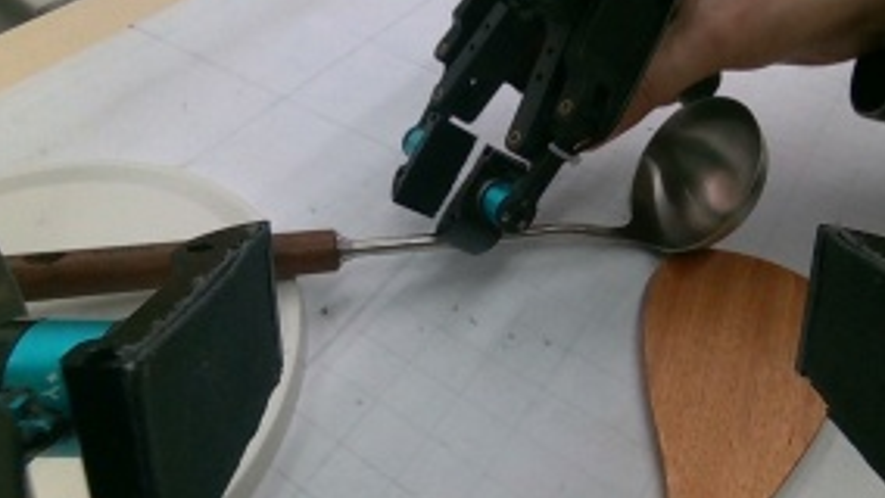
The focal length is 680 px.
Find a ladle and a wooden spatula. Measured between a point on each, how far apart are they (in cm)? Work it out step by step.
Ladle: at (699, 172), depth: about 28.8 cm
Wooden spatula: at (736, 406), depth: about 24.1 cm
Offset across the image: about 8.7 cm
Depth offset = 28.8 - 24.1 = 4.7 cm
Straight-line distance = sqrt(offset across the image^2 + depth offset^2) = sqrt(8.7^2 + 4.7^2) = 9.9 cm
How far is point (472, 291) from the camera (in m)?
0.282
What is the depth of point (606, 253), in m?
0.297
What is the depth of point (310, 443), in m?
0.234
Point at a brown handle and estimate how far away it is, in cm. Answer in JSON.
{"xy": [85, 272], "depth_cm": 24.3}
